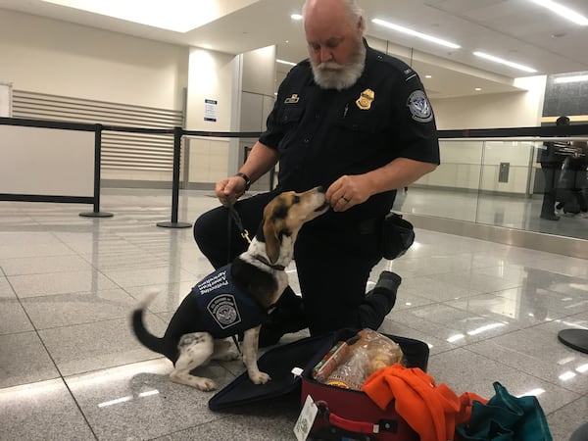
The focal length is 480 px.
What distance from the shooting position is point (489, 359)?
2.19 meters

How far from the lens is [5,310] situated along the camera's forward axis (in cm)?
245

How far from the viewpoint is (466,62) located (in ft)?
43.8

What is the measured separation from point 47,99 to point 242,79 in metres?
4.36

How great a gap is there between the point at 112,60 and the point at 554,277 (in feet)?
31.7

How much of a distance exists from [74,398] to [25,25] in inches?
394

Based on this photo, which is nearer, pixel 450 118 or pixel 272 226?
pixel 272 226

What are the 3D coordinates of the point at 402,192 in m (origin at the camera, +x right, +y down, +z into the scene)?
(1.69, -0.44, 7.45)

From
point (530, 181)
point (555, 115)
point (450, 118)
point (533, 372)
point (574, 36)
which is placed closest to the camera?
point (533, 372)

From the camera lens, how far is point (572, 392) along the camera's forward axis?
6.21 ft

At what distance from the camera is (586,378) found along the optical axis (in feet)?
6.69

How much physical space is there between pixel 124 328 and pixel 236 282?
89 cm

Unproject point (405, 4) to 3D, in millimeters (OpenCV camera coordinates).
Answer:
(1864, -3621, 7992)

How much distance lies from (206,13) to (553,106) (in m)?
13.0

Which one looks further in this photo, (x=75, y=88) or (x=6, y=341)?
(x=75, y=88)

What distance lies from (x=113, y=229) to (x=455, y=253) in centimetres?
364

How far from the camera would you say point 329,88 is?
204 cm

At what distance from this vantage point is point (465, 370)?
6.71 feet

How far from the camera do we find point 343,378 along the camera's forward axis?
5.04ft

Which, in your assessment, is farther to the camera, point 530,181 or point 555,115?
point 555,115

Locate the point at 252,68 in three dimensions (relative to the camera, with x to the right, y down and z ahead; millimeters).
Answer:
(-1029, -3764, 11781)

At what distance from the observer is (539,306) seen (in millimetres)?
3115

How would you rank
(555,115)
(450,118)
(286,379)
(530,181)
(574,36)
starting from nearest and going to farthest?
(286,379) < (530,181) < (574,36) < (555,115) < (450,118)
